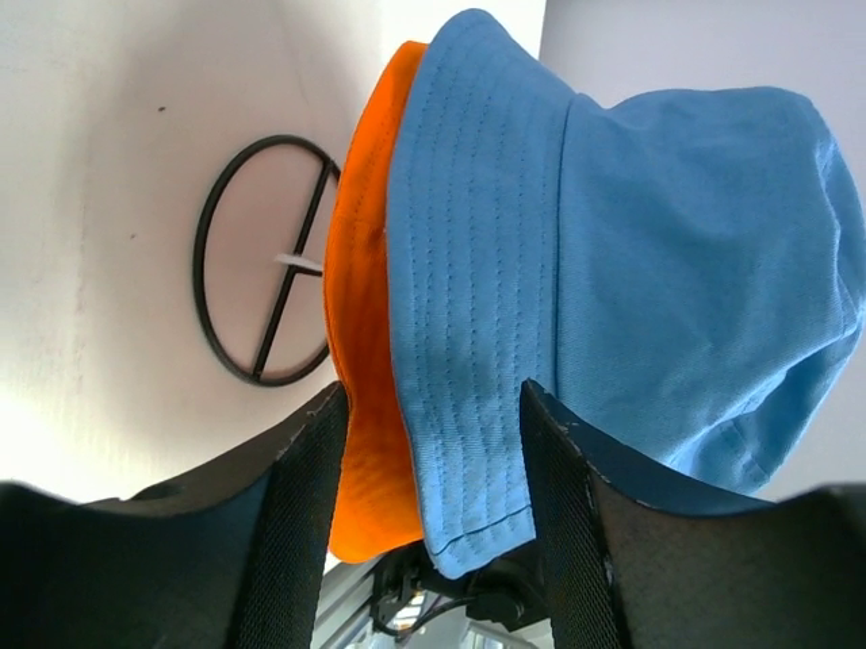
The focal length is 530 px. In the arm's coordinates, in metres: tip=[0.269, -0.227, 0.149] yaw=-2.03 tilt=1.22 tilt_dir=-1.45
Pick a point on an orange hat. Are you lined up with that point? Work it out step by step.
Orange hat: at (359, 338)
Where the gripper would land if it went straight down: (423, 389)
Offset right in the picture ≈ -0.002 m
Offset up in the picture ≈ 0.013 m
Picture right, in the arm's axes = (cos(yaw), sin(yaw)) = (cos(-2.03), sin(-2.03)) = (-0.443, -0.896)
Picture up, in the arm's axes = (-sin(yaw), cos(yaw)) = (0.896, -0.443)
Move = offset right × picture right + offset up × picture up = -0.002 × (-0.443, -0.896) + 0.013 × (0.896, -0.443) = (0.013, -0.004) m
Target = tip + move = (0.269, -0.227) + (0.013, -0.004) = (0.282, -0.231) m
Length of the move = √(0.013² + (-0.004)²) = 0.014 m
Lined up (within 0.02 m)? 0.014 < 0.02, so yes
